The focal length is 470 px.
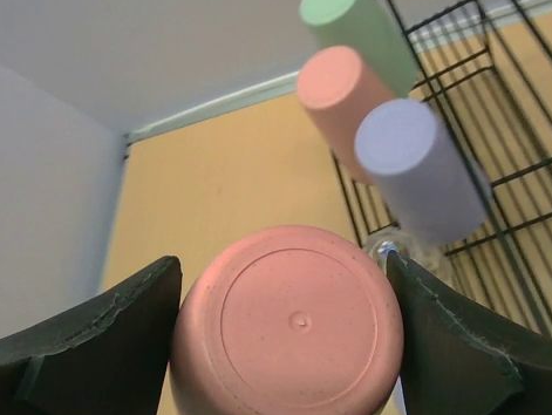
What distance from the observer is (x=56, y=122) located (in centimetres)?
86.7

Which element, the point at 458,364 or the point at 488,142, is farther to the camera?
the point at 488,142

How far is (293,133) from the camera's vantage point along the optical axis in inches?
28.88

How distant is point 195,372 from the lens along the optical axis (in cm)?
10.8

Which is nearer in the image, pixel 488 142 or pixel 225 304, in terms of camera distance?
pixel 225 304

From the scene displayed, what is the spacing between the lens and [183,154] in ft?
2.832

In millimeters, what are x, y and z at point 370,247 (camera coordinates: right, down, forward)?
(75, 32, 362)

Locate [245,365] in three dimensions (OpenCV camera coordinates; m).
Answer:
(-0.007, 0.036, 0.107)

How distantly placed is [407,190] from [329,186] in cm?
34.1

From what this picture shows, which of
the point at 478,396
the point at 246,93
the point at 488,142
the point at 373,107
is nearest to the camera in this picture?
the point at 478,396

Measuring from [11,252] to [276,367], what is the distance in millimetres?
785

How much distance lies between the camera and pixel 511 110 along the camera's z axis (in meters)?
0.551

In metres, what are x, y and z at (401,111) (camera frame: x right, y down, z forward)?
(0.088, -0.067, 0.320)

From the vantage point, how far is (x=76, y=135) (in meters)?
0.898

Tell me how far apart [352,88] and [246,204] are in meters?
0.404

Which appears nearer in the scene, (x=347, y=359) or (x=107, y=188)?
(x=347, y=359)

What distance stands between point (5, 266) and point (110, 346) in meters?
0.774

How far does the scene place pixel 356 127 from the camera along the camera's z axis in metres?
0.373

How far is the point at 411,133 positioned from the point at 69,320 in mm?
263

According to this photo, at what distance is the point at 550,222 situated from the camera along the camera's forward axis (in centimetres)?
48.2

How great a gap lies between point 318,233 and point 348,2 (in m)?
0.324

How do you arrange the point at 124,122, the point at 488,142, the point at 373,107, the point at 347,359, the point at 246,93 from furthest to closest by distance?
the point at 124,122, the point at 246,93, the point at 488,142, the point at 373,107, the point at 347,359

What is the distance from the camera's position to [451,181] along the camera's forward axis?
0.321m
